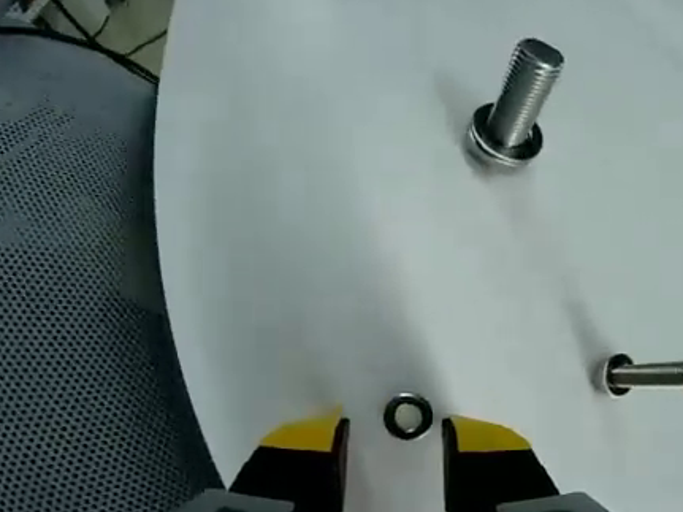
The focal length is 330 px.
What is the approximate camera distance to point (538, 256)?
0.134 metres

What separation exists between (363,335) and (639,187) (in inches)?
7.15

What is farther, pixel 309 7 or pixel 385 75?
pixel 309 7

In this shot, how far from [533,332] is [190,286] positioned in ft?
0.519

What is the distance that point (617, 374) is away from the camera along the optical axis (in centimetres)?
10.1

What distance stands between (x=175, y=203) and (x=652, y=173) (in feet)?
0.943

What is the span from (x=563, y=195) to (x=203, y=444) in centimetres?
22.2

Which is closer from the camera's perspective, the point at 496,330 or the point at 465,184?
the point at 496,330

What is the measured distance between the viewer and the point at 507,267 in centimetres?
13.4

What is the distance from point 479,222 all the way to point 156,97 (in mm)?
243

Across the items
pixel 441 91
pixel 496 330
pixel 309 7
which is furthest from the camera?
pixel 309 7

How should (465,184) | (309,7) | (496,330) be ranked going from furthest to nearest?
(309,7)
(465,184)
(496,330)

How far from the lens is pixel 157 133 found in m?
0.189

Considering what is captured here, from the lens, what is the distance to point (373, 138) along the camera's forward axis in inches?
6.41

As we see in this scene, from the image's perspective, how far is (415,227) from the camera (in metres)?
0.145

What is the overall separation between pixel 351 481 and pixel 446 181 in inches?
5.54

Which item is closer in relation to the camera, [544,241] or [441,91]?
[544,241]

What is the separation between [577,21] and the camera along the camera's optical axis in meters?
0.191

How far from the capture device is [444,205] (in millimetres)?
147

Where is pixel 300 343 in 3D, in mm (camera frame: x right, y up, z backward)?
(-18, -36, -136)

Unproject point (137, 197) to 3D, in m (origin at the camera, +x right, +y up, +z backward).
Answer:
(-0.129, 0.038, -0.180)

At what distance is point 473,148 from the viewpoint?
0.146 m

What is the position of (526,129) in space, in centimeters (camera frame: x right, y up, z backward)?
(7.9, 5.7, -12.3)
